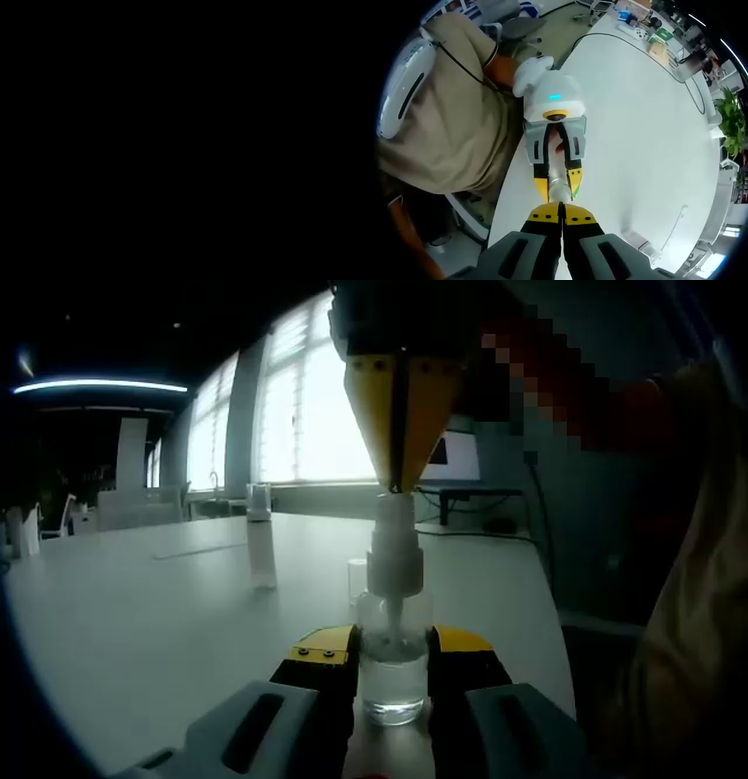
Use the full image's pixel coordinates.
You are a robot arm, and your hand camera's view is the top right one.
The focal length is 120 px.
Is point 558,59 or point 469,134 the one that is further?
point 558,59

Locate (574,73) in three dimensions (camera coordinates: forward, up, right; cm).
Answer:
(27.1, 17.3, 2.0)

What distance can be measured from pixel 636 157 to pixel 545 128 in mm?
220

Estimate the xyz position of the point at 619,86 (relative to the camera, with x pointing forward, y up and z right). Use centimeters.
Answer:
(28.3, 15.2, 14.2)

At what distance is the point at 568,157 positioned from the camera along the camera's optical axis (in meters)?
0.182

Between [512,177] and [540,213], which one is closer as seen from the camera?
[540,213]

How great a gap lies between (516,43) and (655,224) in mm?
1778

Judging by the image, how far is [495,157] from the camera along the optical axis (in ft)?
0.767

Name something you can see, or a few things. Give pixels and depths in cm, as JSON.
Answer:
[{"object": "bottle", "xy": [560, 188], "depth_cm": 17.1}]

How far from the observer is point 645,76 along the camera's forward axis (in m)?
0.308

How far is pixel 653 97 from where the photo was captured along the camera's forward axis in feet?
0.975

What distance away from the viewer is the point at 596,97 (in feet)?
0.877

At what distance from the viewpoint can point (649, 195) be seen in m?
0.250

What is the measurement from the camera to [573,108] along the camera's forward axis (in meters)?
0.128

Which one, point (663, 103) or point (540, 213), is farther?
point (663, 103)

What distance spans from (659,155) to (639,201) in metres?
0.135

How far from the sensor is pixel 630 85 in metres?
0.289

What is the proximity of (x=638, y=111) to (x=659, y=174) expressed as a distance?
183 millimetres
